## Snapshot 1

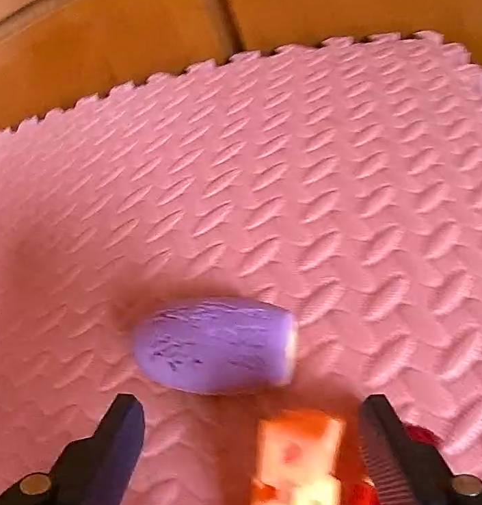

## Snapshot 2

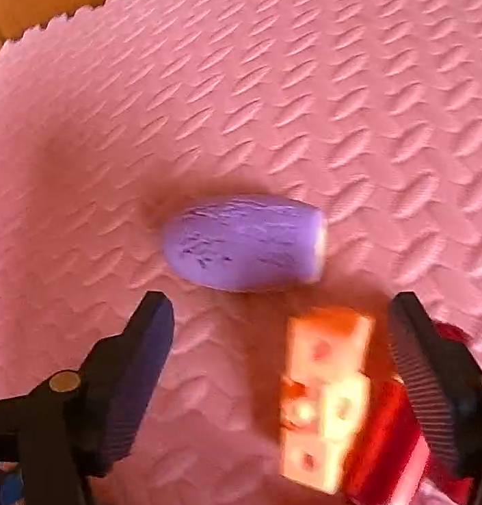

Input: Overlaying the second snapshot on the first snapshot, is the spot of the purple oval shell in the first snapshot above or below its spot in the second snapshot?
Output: below
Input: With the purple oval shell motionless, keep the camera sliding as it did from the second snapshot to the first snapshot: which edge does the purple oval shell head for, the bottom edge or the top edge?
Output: the bottom edge
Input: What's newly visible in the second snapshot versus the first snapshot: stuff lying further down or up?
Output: down
